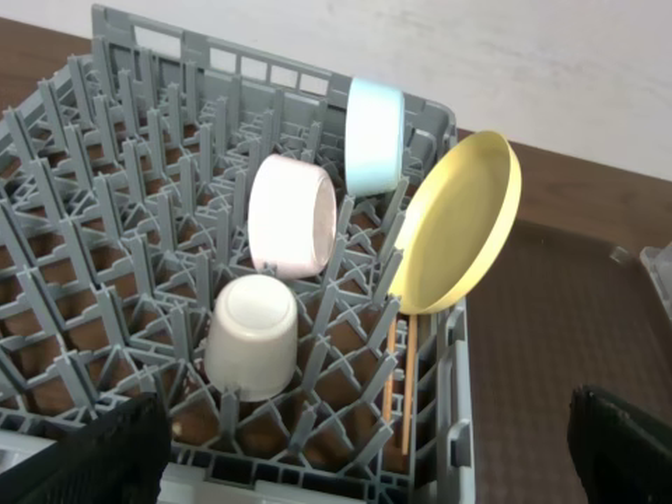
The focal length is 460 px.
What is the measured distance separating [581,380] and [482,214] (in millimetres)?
228

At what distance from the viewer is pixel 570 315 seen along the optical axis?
52.2cm

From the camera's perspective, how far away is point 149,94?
59.9 cm

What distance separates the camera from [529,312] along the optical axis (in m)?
0.512

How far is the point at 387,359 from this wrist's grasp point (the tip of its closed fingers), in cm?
26.0

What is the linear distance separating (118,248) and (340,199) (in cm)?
24.9

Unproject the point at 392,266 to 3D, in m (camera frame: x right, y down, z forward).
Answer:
(0.053, 0.014, 0.422)

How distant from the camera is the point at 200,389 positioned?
1.245 ft

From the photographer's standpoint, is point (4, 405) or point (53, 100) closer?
point (4, 405)

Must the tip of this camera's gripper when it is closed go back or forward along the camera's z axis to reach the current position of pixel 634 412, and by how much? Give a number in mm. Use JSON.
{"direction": "back", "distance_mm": 18}

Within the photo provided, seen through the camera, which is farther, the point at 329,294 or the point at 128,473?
the point at 329,294

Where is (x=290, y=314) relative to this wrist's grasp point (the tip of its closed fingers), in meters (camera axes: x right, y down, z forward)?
(-0.037, 0.011, 0.235)

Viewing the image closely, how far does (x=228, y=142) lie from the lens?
585 mm

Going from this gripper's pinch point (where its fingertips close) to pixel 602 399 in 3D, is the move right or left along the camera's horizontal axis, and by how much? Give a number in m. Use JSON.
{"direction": "right", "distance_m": 0.046}

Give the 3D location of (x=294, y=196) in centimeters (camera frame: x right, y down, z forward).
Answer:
(-3.3, -4.6, 37.9)

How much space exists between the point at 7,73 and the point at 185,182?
1.171 ft

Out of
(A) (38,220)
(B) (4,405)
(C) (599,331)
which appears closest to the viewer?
(B) (4,405)

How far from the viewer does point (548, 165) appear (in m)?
0.723

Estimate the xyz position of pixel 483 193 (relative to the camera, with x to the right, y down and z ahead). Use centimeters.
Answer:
(13.5, -5.3, 40.8)

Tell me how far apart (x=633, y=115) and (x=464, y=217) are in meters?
0.479

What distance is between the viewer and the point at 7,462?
0.275 metres

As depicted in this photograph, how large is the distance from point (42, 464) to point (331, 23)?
2.202 ft

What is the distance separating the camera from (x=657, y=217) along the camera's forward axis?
69.4cm

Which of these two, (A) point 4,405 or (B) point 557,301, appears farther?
(B) point 557,301

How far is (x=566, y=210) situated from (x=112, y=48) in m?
0.666

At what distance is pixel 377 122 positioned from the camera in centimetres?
40.2

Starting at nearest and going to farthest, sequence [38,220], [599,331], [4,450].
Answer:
1. [4,450]
2. [38,220]
3. [599,331]
